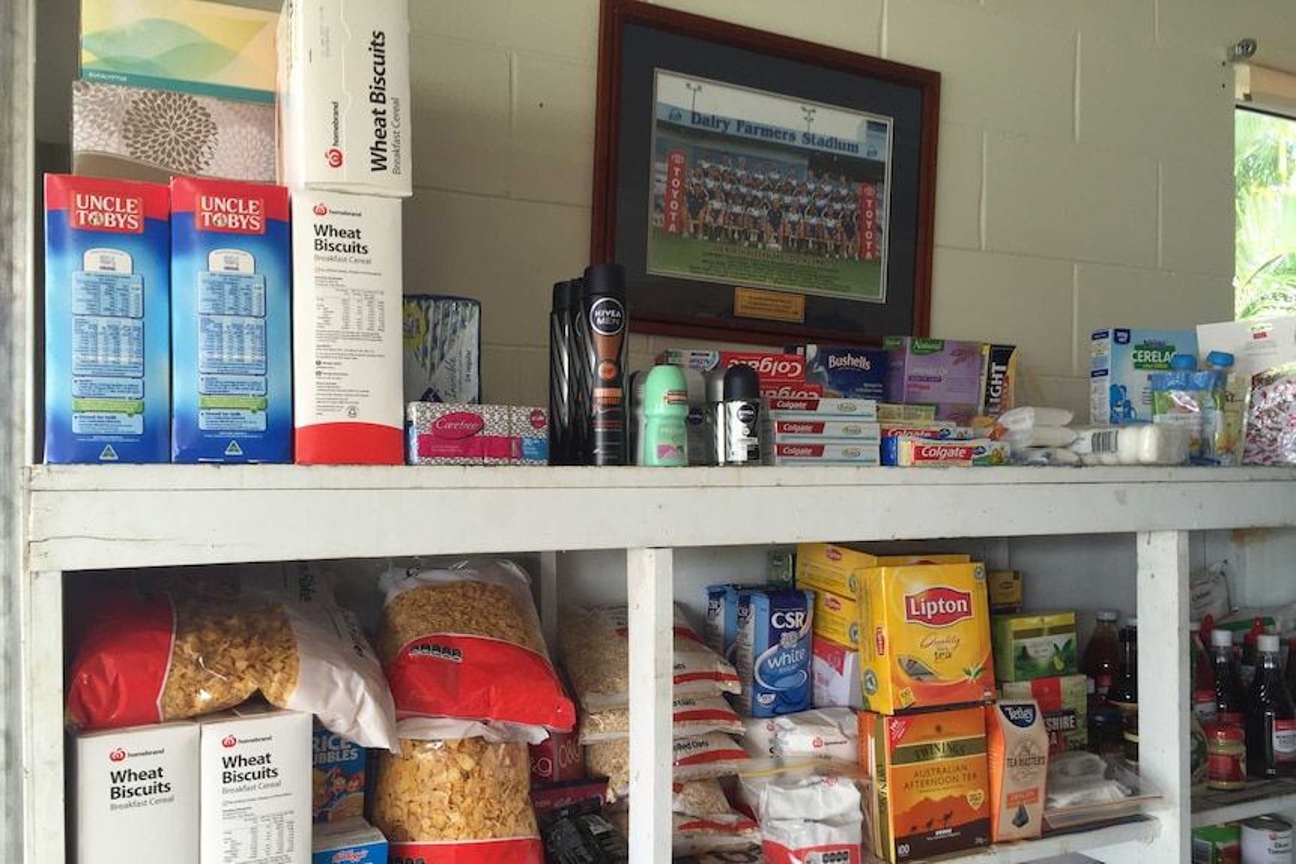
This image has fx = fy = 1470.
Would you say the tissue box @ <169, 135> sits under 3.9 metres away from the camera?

yep

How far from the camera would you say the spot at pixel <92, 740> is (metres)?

1.44 metres

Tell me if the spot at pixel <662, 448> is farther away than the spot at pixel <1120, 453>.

nope

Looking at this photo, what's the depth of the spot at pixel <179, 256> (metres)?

1.48 metres

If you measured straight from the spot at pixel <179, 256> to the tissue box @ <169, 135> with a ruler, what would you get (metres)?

0.16 metres

